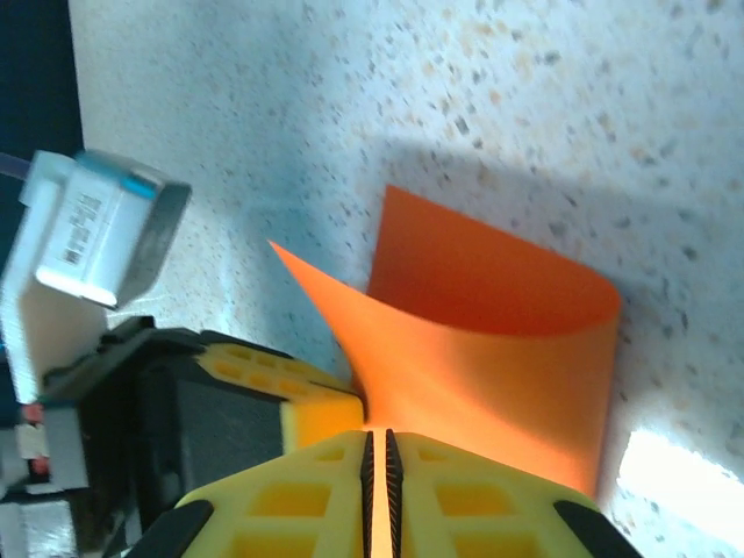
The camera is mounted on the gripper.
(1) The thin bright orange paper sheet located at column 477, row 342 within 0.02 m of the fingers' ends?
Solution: no
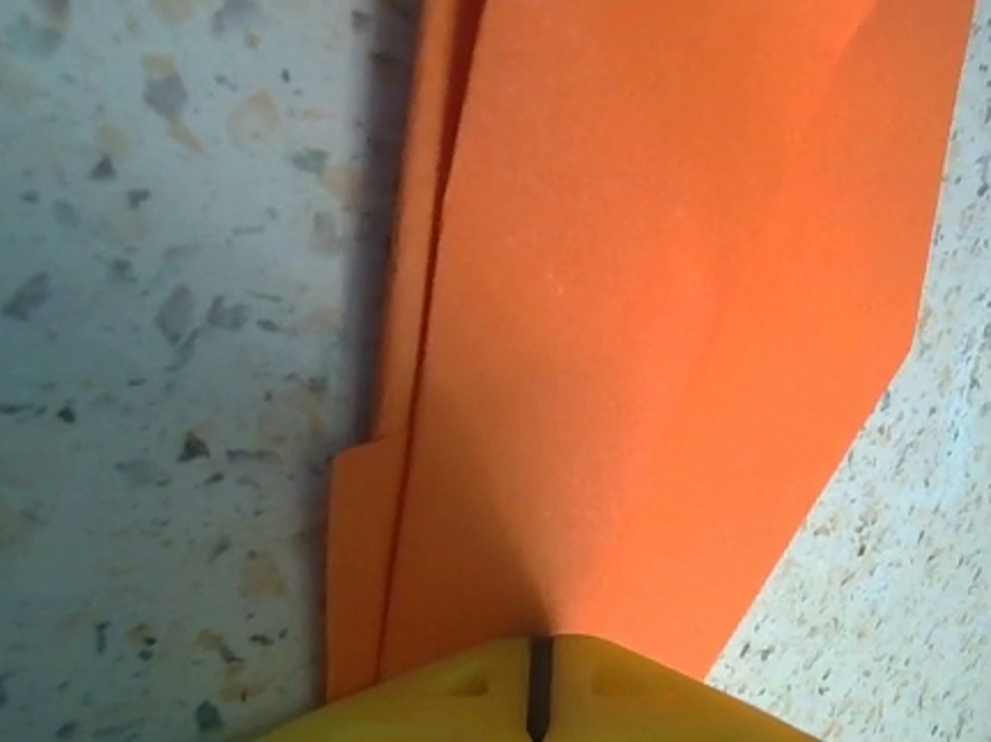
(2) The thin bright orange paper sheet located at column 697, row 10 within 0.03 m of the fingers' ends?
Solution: no
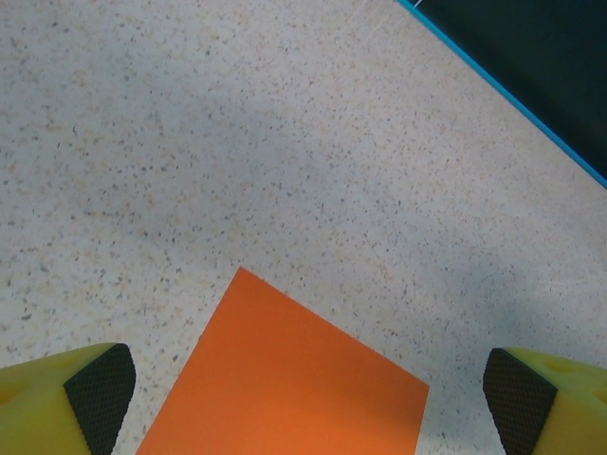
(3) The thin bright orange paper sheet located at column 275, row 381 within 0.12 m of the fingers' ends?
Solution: no
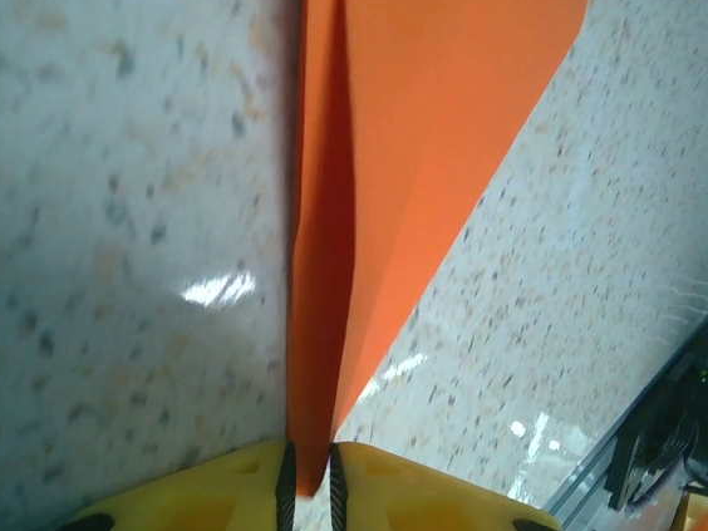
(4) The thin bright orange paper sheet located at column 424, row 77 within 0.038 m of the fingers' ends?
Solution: no
